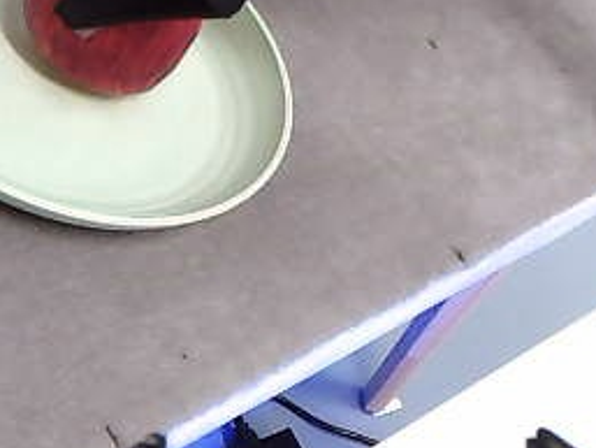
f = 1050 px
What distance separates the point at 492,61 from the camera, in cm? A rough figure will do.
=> 65 cm
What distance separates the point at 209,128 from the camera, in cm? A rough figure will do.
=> 48 cm
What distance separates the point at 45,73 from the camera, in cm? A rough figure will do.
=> 46 cm
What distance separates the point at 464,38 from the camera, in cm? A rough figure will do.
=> 65 cm
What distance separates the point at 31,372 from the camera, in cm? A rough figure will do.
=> 38 cm
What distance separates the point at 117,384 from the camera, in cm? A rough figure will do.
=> 39 cm
